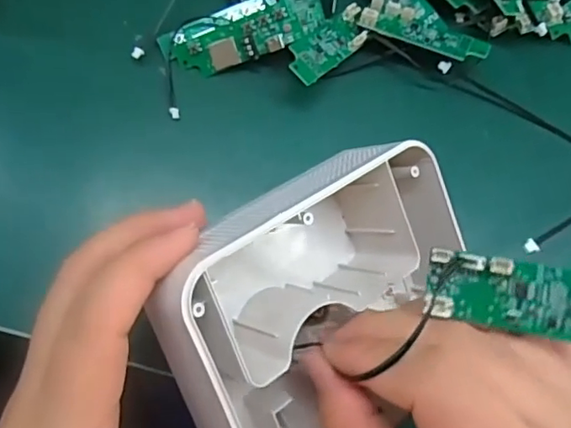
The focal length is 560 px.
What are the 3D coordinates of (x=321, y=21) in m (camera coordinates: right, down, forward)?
(0.020, -0.110, 0.315)

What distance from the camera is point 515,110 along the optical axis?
0.321m

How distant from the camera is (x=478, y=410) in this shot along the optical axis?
16.9 cm

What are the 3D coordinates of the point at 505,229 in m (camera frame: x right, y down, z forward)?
(0.125, 0.007, 0.336)

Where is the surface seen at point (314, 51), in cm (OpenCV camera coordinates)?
(1.5, -8.6, 29.4)

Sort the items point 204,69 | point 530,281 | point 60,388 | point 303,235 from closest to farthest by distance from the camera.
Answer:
point 60,388, point 530,281, point 303,235, point 204,69

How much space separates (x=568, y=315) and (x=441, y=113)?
0.169 metres

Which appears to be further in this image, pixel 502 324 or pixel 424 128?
pixel 424 128

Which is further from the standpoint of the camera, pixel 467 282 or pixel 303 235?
pixel 303 235

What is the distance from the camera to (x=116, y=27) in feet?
1.028

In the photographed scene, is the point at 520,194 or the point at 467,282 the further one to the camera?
the point at 520,194

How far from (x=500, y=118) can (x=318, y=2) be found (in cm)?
12.2

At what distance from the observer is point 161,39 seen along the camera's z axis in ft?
0.991

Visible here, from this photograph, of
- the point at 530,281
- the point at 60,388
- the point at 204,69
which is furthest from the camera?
the point at 204,69

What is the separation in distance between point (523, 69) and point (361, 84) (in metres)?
0.092

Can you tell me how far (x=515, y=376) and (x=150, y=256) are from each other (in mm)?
119

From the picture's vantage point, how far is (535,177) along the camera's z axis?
33.0 cm

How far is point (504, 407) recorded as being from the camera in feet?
0.560

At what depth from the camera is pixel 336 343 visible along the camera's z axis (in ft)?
0.672

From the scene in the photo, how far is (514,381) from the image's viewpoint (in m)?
0.180

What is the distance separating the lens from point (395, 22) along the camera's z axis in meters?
0.315

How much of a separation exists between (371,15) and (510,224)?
0.143 meters
